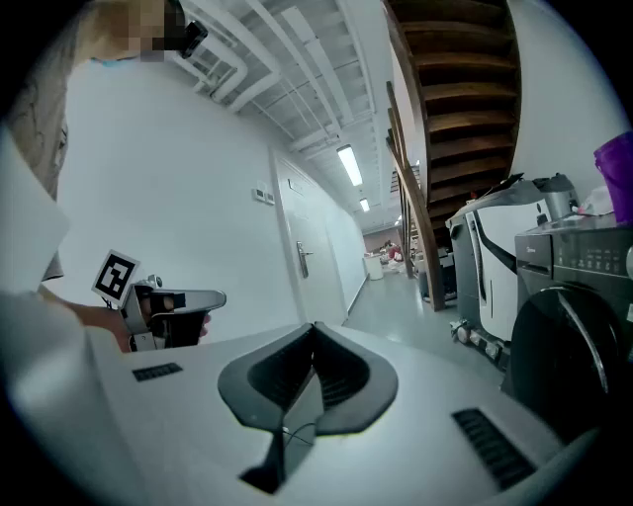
Estimate, in the real 3D scene, the distance from the spot at pixel 397,161 to the spot at pixel 378,146. In meters, please.
~0.56 metres
How far does the spot at pixel 277,127 lie from the point of view of this shot? In meters, please.
~1.51 metres
Please tell me the depth of the spot at pixel 406,326 as seen from the camera. In meters, please.
~1.42 metres
Could you estimate how far the spot at pixel 267,232 is from the camera? In meters, please.
~1.03 metres
Of the spot at pixel 378,146 and the spot at pixel 397,161, which sits deeper in the scene?
the spot at pixel 378,146
Estimate how far from the lens the spot at pixel 389,224 is. In meters, please.
~4.29 metres
what's the real distance the spot at pixel 389,224 to the spot at pixel 267,232
In meters, please.
~4.23 metres
